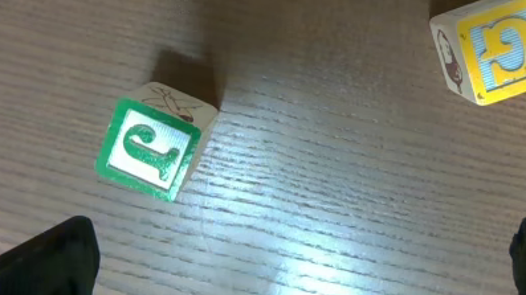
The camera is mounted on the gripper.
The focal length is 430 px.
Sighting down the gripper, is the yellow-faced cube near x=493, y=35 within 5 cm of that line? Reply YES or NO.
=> NO.
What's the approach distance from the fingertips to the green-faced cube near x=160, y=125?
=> 5.3 cm.
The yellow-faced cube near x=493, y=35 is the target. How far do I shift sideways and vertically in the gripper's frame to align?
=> Right: 6.3 cm; up: 2.8 cm.
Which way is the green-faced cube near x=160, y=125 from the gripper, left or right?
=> Left.
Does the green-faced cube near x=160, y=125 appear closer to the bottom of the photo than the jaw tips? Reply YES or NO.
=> NO.
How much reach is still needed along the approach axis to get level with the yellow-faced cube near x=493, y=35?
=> 6.1 cm.
